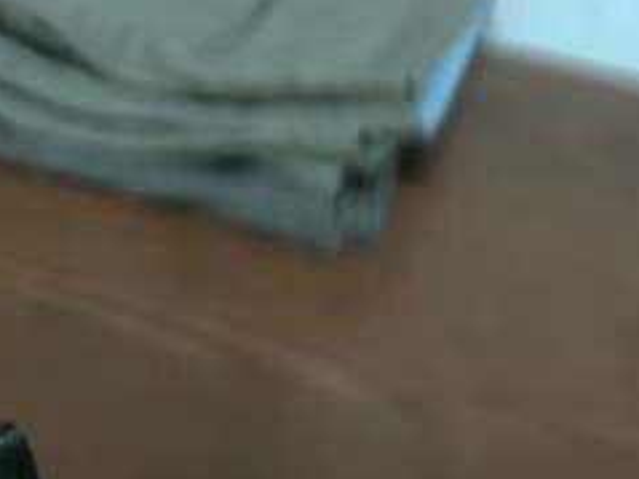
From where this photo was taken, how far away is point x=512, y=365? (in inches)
13.6

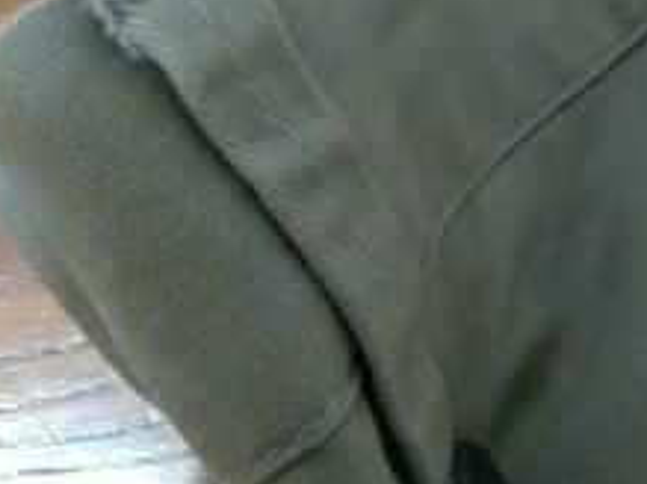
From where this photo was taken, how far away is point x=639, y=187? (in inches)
6.1

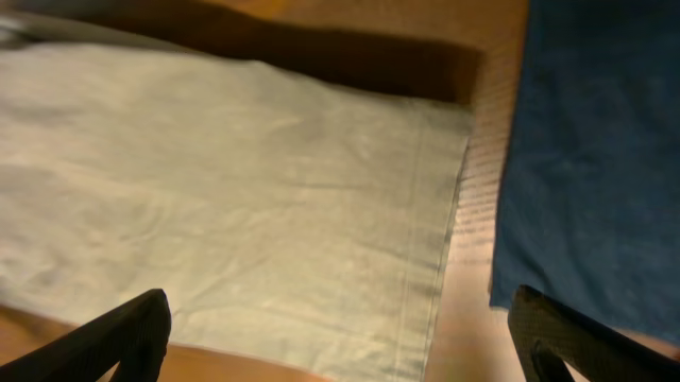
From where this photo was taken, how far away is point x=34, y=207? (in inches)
12.9

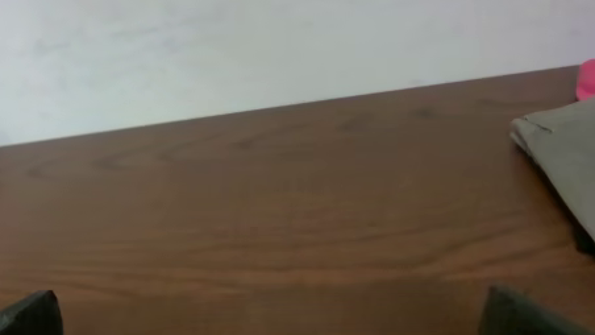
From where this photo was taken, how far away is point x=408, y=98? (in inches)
22.5

